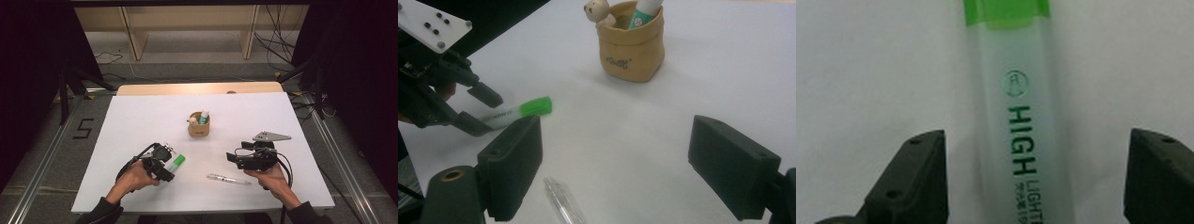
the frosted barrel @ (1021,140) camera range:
4.2in
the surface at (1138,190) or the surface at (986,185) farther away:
the surface at (986,185)
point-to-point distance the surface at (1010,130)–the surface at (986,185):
0.7in
